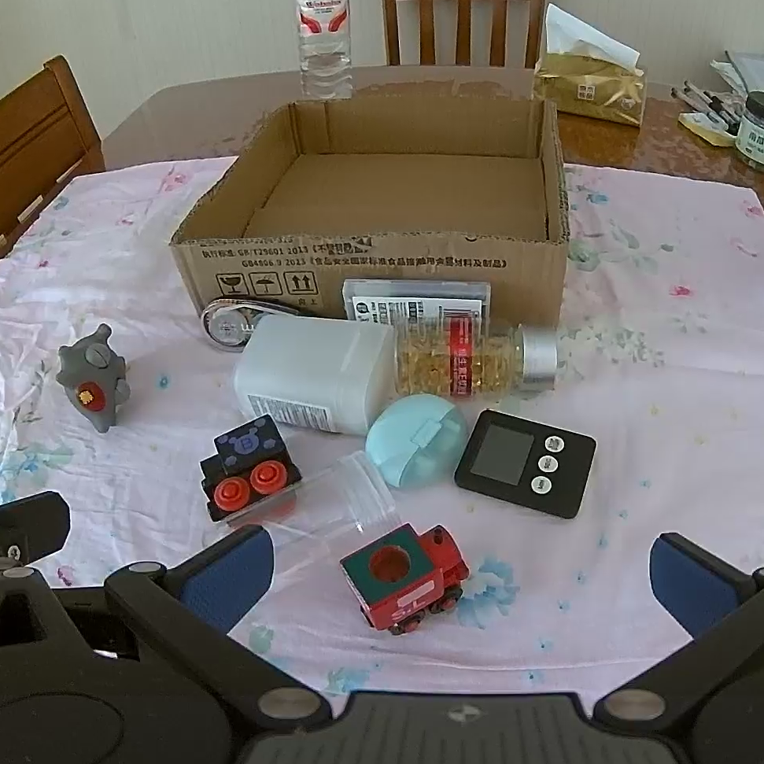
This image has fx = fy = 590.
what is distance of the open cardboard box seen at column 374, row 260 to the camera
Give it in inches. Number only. 13.3
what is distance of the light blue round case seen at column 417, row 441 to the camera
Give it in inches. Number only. 12.0
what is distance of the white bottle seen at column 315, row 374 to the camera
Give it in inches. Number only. 12.3
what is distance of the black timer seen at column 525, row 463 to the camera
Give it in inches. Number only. 12.4
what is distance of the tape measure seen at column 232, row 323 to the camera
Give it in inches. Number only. 14.2
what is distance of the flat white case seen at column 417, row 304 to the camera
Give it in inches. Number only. 13.5
